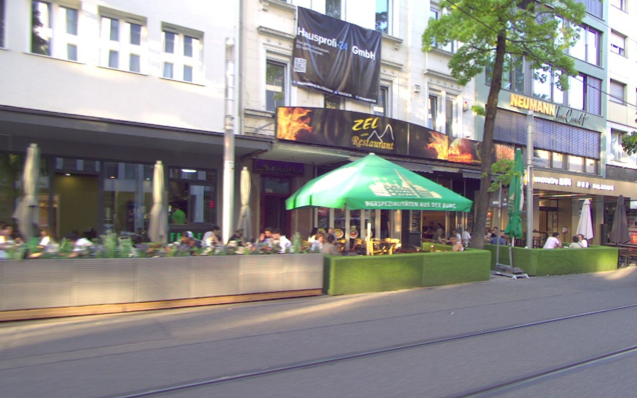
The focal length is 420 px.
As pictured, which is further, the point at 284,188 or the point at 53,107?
the point at 284,188

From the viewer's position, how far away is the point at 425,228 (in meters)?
21.0

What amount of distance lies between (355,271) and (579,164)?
21.2 m

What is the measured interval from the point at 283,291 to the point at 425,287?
359 cm

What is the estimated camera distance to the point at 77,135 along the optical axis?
11.3 meters

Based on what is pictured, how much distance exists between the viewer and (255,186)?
14261 millimetres

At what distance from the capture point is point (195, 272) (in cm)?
780

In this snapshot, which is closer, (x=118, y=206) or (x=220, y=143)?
(x=220, y=143)

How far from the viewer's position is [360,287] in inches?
382

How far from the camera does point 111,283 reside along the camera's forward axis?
23.4 feet

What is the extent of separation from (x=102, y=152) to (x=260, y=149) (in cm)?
445

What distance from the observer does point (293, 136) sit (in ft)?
40.9

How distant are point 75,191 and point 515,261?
1663cm

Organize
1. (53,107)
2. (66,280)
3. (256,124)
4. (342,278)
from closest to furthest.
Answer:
(66,280), (342,278), (53,107), (256,124)

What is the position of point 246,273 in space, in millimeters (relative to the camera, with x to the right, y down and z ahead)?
(-1454, 1438, 8376)

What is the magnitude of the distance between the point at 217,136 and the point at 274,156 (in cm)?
323

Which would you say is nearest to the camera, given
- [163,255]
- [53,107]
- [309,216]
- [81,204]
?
[163,255]

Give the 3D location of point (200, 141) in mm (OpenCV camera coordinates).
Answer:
(-3281, -1533, 11780)

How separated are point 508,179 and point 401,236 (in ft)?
15.5

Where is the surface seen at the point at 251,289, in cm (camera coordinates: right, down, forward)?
(-134, 174, 830)

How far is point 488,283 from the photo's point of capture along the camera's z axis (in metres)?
10.7

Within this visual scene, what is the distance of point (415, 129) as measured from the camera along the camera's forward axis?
586 inches

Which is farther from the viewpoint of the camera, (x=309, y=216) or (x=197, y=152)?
(x=309, y=216)
